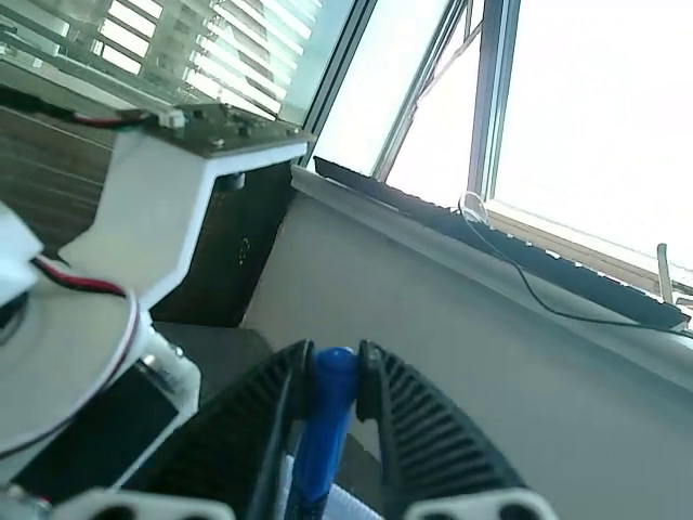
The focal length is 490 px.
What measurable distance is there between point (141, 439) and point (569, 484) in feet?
1.382

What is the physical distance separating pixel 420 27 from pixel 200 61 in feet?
1.356

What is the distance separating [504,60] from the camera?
0.944m

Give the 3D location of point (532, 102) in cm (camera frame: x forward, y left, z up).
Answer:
(94.2, -33.2, 30.4)

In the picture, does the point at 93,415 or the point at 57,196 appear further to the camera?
the point at 57,196

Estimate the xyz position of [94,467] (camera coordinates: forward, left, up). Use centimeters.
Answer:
(11.3, 6.1, -4.8)

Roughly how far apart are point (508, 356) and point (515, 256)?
102 millimetres

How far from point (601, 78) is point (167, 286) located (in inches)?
35.67

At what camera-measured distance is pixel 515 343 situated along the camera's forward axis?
48.8 centimetres

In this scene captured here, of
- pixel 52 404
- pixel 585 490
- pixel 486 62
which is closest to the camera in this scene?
pixel 52 404

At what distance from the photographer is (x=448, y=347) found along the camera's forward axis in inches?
21.25

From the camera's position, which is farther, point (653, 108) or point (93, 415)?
point (653, 108)

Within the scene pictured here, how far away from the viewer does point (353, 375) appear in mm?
121

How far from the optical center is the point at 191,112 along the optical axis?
5.45 inches

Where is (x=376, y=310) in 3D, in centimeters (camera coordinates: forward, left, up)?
(62.0, -2.1, -6.3)

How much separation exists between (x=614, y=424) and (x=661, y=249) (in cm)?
46.3

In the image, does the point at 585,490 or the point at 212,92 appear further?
the point at 212,92

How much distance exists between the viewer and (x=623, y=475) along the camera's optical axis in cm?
40.5

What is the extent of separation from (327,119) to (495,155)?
380 mm

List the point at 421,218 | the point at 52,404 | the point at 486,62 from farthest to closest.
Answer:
the point at 486,62
the point at 421,218
the point at 52,404

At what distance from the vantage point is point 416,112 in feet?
3.102

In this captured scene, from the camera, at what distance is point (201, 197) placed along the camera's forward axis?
12.1 cm

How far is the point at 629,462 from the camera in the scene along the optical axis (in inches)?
15.90
